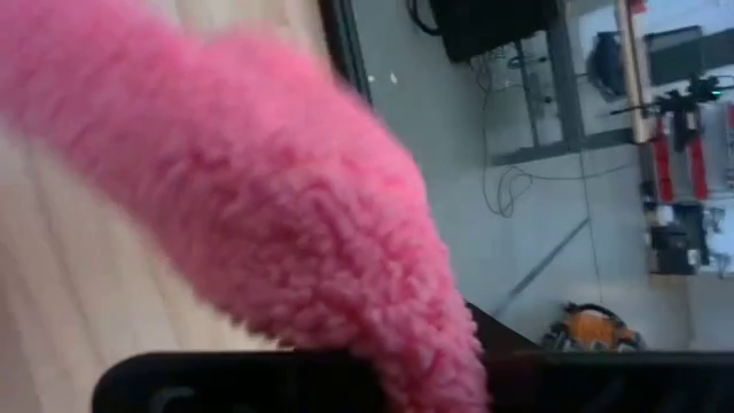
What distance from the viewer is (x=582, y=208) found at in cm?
383.0

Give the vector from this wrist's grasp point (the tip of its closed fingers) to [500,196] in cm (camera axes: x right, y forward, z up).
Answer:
(91.5, 239.9, 10.1)

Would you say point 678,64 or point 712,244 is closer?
point 678,64

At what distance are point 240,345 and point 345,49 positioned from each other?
257 mm

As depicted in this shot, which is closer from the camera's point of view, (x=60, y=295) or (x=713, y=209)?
(x=60, y=295)

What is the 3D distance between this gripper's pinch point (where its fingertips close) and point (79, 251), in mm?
181

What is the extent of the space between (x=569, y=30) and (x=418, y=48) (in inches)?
36.08

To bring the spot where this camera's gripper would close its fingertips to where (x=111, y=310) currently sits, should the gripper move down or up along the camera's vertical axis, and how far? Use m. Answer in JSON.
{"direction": "down", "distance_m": 0.037}

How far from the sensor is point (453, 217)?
2.063 metres

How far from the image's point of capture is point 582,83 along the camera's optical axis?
222.1 centimetres

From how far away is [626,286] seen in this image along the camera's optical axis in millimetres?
4050

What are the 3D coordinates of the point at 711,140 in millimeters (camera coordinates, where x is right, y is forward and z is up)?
(2913, 3084, 572)

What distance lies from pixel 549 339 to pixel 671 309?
3.139 m

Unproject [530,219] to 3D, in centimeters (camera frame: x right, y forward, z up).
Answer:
(128.9, 286.3, -8.3)

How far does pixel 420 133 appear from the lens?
6.234ft

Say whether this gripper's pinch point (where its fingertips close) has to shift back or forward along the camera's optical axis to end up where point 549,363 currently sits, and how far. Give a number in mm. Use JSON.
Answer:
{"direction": "back", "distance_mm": 73}

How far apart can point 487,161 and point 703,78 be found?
1.317m

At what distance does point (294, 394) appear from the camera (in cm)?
3.6

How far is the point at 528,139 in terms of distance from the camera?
2919mm

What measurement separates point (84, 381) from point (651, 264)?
5464 millimetres

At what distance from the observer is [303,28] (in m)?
0.317

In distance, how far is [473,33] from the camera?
1983 mm

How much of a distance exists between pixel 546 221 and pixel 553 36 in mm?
1553

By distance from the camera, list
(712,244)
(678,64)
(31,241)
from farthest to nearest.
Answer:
1. (712,244)
2. (678,64)
3. (31,241)

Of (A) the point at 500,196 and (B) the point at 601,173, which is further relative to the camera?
(B) the point at 601,173

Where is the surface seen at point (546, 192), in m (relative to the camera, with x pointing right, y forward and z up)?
(1.558, 3.154, 0.143)

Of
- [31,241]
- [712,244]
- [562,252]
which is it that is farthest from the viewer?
[712,244]
